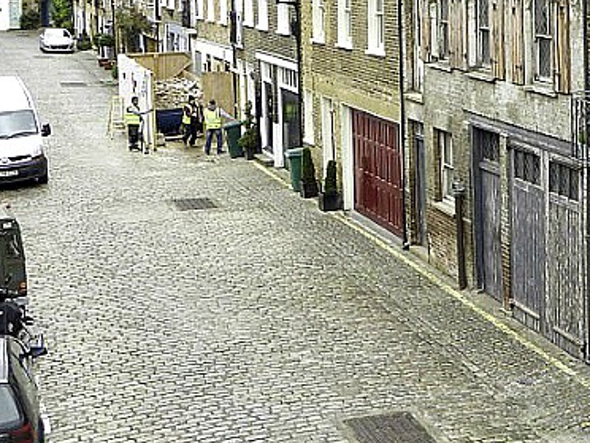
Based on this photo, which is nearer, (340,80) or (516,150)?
(516,150)

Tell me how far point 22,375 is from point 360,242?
41.5ft

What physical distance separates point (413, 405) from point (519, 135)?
500cm

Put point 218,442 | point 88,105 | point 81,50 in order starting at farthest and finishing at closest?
point 81,50 → point 88,105 → point 218,442

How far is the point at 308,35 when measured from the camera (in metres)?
32.4

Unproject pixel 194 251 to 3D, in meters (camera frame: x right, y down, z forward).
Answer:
(-1.96, 0.59, 26.67)

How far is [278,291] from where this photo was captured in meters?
23.2

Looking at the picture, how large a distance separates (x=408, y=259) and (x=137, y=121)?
18039 mm

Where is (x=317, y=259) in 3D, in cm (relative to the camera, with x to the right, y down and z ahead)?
(44, 72, 2558)

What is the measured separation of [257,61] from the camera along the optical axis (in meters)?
38.6

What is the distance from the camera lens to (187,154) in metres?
40.3

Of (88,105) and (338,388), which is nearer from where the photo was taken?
(338,388)

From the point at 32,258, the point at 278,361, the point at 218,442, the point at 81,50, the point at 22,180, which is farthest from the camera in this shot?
the point at 81,50

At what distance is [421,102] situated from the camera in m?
24.3

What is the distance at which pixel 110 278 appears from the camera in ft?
80.9

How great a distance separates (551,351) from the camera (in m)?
18.8

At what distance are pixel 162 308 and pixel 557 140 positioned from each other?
7.42 m

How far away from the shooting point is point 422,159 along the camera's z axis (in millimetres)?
24906

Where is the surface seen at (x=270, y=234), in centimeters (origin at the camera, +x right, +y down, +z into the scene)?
(-50, 26, 2815)

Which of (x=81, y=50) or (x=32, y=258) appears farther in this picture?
(x=81, y=50)

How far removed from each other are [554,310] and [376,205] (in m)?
9.61

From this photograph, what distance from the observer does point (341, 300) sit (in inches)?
881

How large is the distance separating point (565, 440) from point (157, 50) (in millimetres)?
42850
